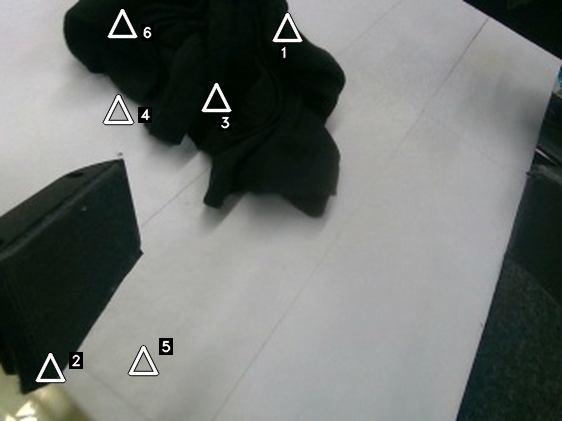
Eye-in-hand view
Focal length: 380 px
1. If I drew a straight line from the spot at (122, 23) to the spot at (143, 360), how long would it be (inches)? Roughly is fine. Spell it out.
eight inches
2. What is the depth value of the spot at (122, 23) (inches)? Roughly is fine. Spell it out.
nine inches
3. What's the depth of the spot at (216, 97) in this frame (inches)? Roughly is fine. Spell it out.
nine inches
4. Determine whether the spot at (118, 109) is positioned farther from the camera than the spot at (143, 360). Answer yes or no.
yes
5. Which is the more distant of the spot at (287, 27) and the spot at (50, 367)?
the spot at (287, 27)
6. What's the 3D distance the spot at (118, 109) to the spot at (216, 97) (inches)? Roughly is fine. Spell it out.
three inches
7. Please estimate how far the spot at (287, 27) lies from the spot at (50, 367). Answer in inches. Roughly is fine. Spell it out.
nine inches
